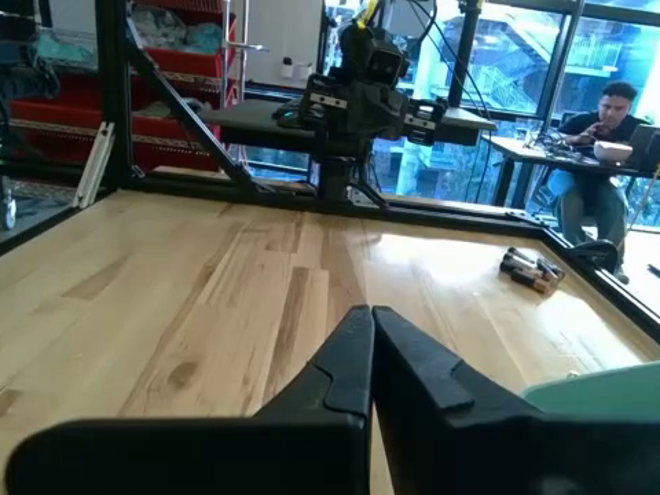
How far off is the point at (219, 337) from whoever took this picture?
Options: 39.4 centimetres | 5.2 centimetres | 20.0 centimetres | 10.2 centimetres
39.4 centimetres

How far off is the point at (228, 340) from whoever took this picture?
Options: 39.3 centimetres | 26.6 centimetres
39.3 centimetres

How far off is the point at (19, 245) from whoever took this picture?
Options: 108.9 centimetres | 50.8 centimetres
50.8 centimetres

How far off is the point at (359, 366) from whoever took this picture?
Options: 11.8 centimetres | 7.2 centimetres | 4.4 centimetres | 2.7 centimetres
7.2 centimetres

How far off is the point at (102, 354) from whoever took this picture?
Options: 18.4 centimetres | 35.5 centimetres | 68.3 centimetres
35.5 centimetres

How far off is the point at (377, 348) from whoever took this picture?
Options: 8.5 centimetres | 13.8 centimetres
8.5 centimetres

